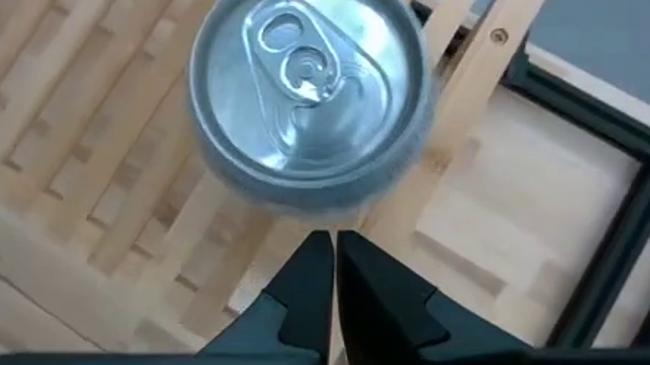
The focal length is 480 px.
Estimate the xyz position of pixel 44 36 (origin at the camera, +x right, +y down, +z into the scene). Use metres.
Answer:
(-0.146, -0.076, 0.237)

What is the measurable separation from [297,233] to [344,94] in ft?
0.412

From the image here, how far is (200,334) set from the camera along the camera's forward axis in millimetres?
221

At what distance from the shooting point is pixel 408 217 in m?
0.226

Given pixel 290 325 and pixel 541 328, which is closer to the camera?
pixel 290 325

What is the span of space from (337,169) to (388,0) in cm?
4.3

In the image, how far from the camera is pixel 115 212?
0.229 meters

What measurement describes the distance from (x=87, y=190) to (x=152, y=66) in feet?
0.226

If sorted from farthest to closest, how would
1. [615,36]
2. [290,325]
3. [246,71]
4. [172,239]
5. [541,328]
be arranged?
[615,36] → [541,328] → [172,239] → [246,71] → [290,325]

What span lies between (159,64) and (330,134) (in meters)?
0.159

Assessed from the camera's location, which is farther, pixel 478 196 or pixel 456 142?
pixel 478 196

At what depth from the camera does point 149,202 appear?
0.227 m

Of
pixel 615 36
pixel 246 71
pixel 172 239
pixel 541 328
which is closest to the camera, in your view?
pixel 246 71

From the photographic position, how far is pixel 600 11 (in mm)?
1278

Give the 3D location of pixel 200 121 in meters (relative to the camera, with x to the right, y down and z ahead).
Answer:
(-0.028, -0.014, 0.105)

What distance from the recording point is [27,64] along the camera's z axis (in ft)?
0.774

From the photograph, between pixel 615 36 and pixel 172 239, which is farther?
pixel 615 36

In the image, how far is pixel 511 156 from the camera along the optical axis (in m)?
0.396

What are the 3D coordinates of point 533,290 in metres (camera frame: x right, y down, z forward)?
(0.162, 0.084, 0.385)

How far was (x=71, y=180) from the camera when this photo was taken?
23.1cm

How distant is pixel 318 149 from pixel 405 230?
128mm

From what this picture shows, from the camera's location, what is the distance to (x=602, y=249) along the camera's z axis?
0.382 m

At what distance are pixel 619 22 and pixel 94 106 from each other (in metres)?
1.417
